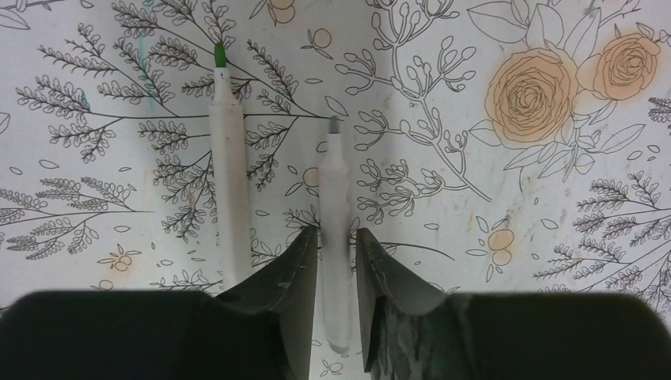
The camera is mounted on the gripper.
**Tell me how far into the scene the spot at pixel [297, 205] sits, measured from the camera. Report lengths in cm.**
approximately 15.0 centimetres

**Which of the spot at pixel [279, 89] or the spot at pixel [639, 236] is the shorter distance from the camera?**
the spot at pixel [279, 89]

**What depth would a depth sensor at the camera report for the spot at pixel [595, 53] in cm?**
approximately 13.9 centimetres

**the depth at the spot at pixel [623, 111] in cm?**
approximately 14.7 centimetres

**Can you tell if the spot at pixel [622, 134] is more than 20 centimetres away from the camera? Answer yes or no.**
no

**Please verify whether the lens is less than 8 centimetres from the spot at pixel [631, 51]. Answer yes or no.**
no

